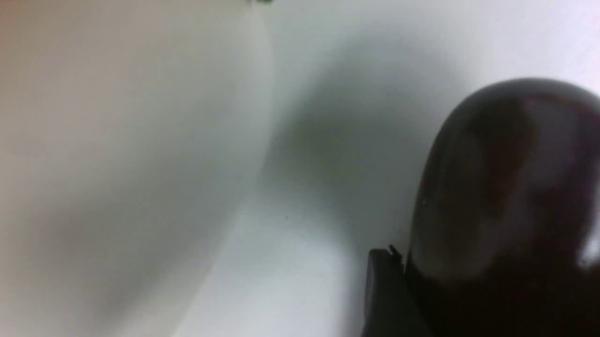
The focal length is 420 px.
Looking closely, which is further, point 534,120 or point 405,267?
point 405,267

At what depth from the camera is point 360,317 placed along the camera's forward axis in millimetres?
136

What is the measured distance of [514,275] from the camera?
77mm

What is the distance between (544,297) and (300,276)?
0.232 ft

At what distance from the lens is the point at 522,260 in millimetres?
77

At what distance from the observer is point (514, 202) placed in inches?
2.98

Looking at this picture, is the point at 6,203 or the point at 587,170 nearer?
the point at 587,170

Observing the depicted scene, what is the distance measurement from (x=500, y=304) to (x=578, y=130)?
1.35 inches

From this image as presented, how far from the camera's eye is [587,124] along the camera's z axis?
75 millimetres

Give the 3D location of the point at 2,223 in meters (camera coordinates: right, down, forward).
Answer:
(-0.083, 0.014, 0.117)

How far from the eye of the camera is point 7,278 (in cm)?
12.3

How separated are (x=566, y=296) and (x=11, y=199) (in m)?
0.133

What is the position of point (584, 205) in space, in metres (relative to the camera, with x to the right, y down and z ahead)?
(0.049, 0.006, 0.074)

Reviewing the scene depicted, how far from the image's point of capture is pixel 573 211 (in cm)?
7.5

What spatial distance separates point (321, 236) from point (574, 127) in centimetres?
7.2

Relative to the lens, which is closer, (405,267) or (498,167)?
(498,167)

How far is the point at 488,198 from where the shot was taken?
78 mm

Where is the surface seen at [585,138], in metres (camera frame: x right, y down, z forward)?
(0.049, -0.006, 0.074)

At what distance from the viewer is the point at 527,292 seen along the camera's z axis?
0.253ft

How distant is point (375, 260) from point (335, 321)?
39 millimetres
